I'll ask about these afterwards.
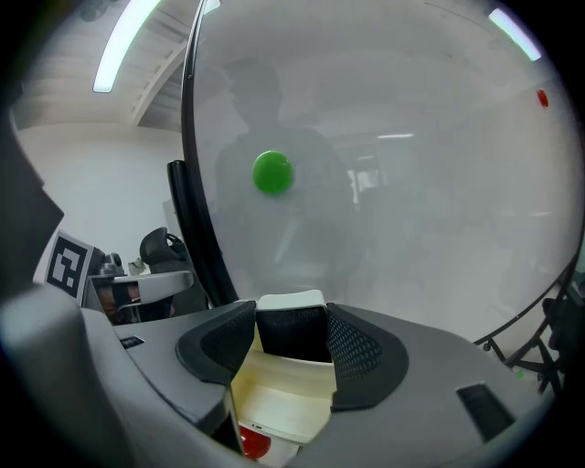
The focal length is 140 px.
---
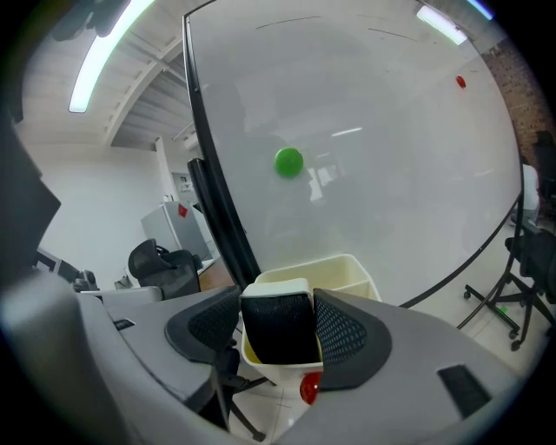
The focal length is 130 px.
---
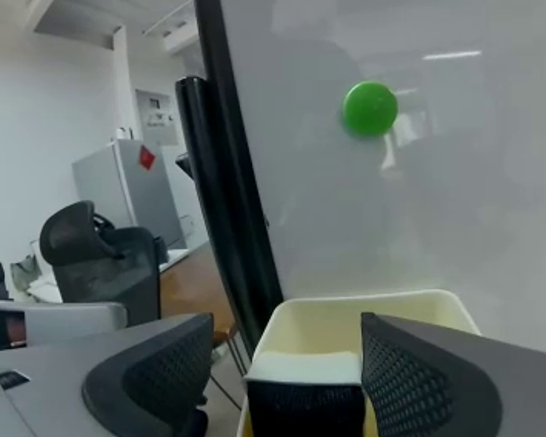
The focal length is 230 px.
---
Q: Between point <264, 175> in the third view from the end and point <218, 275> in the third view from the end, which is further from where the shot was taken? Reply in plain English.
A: Looks like point <218, 275> in the third view from the end.
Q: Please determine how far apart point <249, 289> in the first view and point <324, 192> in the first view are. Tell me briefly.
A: Just about 13.0 cm.
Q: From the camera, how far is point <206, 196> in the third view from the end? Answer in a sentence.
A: The depth is 13.1 cm.
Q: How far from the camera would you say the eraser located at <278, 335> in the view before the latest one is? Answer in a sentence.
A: The depth is 7.4 cm.
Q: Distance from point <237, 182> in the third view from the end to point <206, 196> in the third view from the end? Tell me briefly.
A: Approximately 4.2 cm.
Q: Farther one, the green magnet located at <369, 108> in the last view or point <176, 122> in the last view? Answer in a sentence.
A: Point <176, 122> in the last view is the more distant one.
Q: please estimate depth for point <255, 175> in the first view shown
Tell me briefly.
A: Close to 11.4 cm.
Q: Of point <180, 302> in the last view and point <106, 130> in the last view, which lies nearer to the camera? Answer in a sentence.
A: Point <180, 302> in the last view is the nearer one.
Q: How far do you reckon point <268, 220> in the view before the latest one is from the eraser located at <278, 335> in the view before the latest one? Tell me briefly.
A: Best guess: 11.5 cm.
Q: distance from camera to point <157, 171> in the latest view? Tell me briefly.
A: Roughly 196.3 cm.
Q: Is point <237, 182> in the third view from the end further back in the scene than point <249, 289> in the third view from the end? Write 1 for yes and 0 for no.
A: 0
